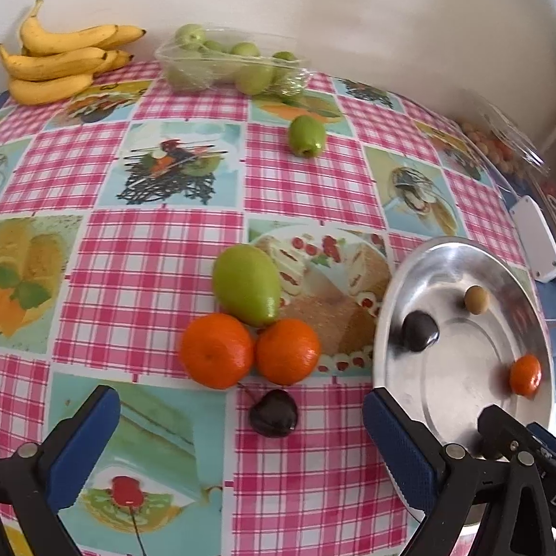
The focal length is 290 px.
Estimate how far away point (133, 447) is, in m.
0.148
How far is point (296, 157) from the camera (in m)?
0.247
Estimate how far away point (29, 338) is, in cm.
16.6
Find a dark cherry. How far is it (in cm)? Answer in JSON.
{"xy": [274, 413], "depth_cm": 14.6}
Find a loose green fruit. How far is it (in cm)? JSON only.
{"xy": [307, 136], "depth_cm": 22.1}
